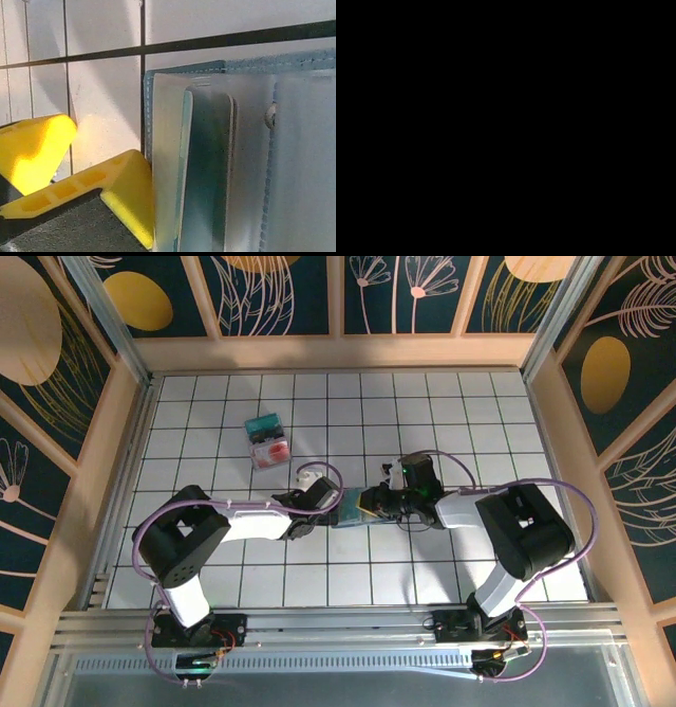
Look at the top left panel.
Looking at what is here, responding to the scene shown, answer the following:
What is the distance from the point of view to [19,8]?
0.332 m

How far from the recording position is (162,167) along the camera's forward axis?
0.399ft

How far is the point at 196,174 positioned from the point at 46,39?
0.216 m

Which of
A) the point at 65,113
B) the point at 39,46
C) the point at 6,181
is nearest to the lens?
the point at 6,181

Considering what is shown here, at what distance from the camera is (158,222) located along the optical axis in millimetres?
126

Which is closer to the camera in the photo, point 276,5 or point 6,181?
point 276,5

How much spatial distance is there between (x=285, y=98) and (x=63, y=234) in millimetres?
81

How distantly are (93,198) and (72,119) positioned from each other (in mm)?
134

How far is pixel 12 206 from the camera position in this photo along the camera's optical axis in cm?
12.3

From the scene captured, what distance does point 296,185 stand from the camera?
0.300 ft

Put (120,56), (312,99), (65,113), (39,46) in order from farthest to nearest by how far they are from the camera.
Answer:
(39,46)
(65,113)
(120,56)
(312,99)

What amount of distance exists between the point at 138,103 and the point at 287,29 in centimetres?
8.4

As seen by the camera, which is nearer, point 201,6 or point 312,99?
point 312,99

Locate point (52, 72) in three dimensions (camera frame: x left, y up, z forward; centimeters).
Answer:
(8.9, 4.1, 26.8)

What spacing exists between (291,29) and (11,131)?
0.178 meters

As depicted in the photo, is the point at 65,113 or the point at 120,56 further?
the point at 65,113

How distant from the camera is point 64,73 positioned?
248mm

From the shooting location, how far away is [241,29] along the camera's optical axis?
0.113 meters

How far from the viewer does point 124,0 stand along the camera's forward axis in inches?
6.75

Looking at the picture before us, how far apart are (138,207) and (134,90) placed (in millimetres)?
62

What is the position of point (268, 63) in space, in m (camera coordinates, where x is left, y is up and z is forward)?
(-0.029, 0.018, 0.104)

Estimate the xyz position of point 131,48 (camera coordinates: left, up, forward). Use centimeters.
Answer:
(1.7, 3.6, 16.9)

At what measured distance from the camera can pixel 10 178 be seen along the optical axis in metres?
0.216
